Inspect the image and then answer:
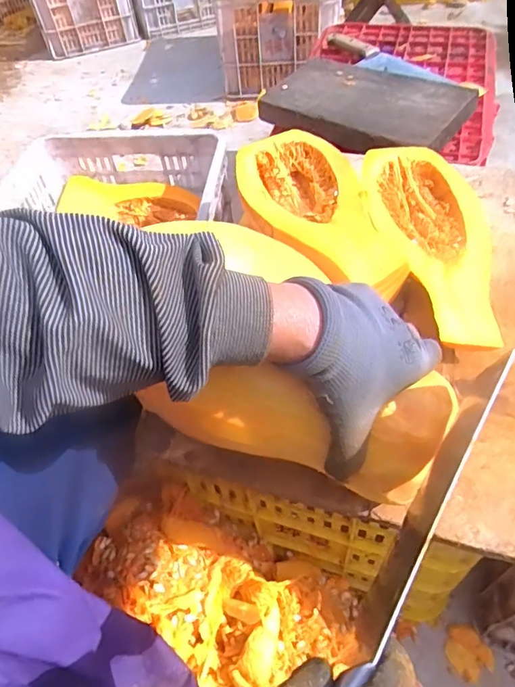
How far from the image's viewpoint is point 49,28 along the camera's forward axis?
1.94 meters

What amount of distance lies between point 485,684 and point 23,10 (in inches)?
111.70

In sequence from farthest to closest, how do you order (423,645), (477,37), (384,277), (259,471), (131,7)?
(131,7)
(477,37)
(423,645)
(384,277)
(259,471)

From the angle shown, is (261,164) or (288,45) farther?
(288,45)

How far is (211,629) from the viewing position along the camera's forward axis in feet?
1.61

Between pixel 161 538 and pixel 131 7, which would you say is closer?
pixel 161 538

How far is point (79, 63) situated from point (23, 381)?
212.2 cm

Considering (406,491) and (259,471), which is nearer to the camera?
(406,491)

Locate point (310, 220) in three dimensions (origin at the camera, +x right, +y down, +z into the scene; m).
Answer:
(0.057, -0.132, 0.525)

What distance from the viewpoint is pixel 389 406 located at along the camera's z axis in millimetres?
329

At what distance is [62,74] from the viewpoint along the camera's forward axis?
6.102 feet

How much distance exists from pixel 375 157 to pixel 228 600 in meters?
0.52

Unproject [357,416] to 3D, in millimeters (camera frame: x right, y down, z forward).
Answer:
(62, 45, 301)

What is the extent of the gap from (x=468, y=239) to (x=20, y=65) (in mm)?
2064

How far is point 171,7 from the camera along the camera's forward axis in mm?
2039

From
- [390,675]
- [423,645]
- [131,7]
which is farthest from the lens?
[131,7]

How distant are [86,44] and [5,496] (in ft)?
7.25

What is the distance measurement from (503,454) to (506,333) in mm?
139

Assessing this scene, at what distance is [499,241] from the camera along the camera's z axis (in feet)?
1.93

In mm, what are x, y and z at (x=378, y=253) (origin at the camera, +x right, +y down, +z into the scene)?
(120, -89, 485)

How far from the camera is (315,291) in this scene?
281mm

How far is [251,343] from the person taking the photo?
26.0 cm

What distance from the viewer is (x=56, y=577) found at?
0.35 metres
